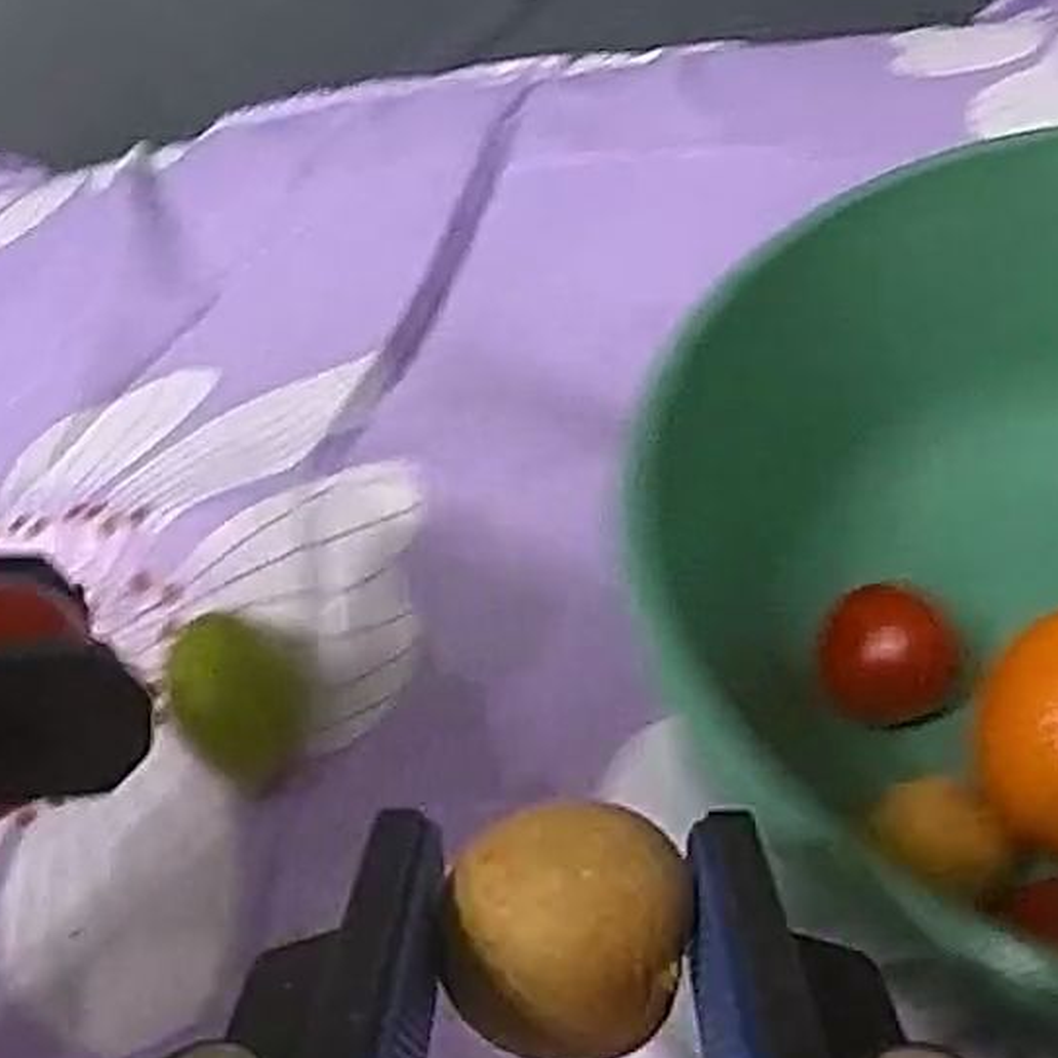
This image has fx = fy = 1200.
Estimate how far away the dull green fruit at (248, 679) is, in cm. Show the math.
True size ≈ 3.3 cm
Edge pixels: (193, 749), (282, 638)
Size in the image = sqrt((282 - 193)^2 + (749 - 638)^2) = 142 px
Distance = focal length * true size / size in the image = 1200 * 3.3 / 142 = 27.9 cm
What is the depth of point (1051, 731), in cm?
18.5
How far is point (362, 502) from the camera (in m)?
0.287
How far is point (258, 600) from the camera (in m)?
0.291
